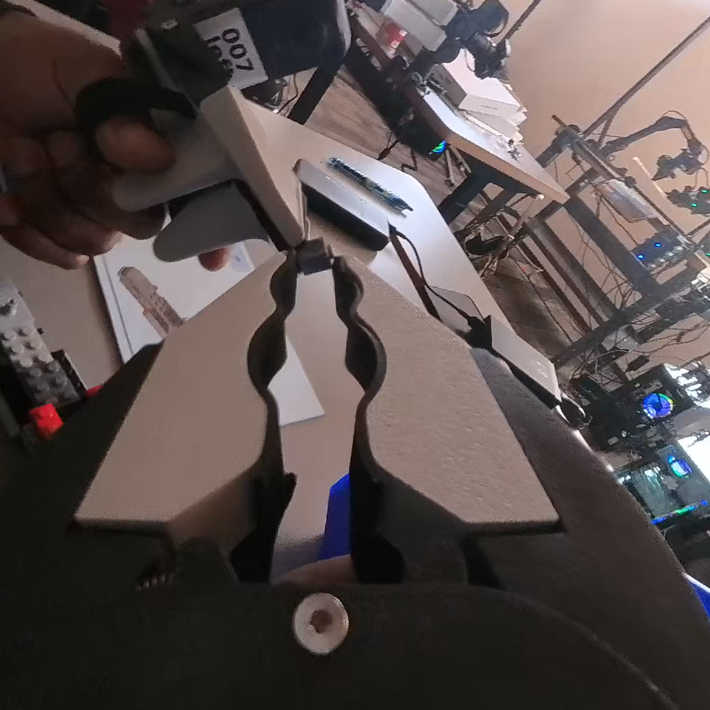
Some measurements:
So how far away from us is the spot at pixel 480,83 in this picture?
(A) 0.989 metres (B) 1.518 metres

(B) 1.518 metres

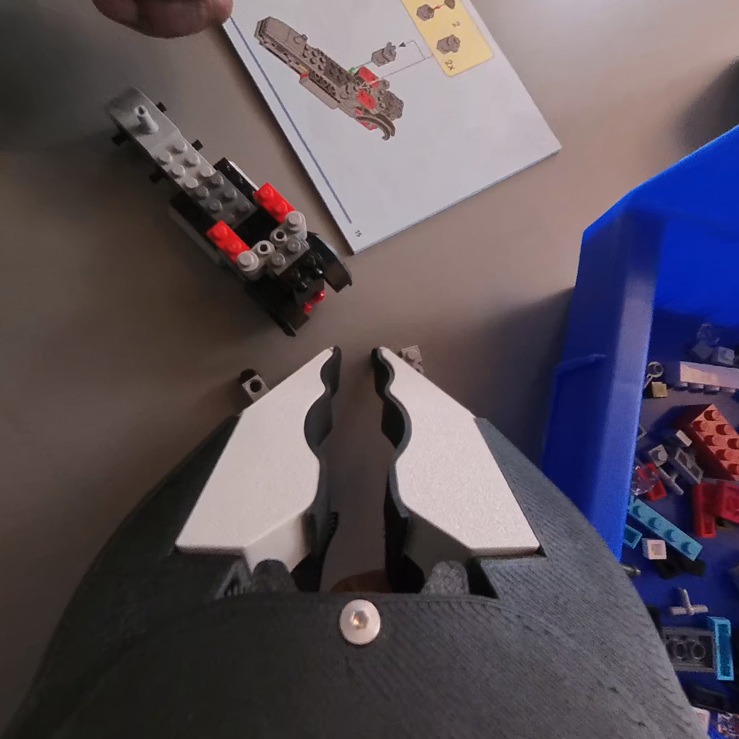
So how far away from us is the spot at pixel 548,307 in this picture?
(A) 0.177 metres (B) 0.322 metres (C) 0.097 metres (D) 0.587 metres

(A) 0.177 metres

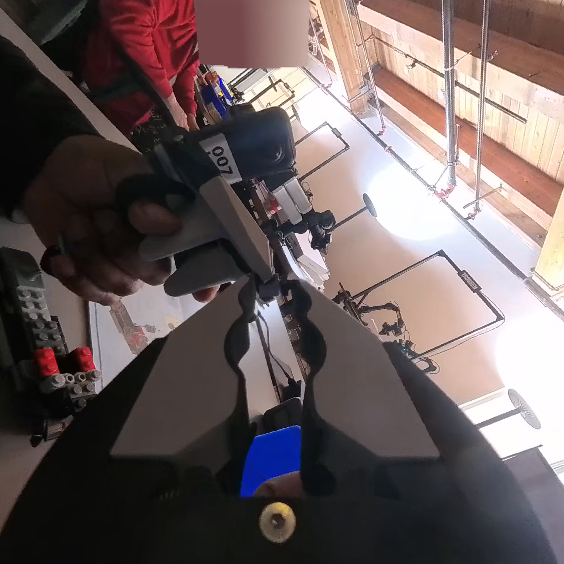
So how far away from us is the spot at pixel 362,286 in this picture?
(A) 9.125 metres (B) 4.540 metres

(B) 4.540 metres

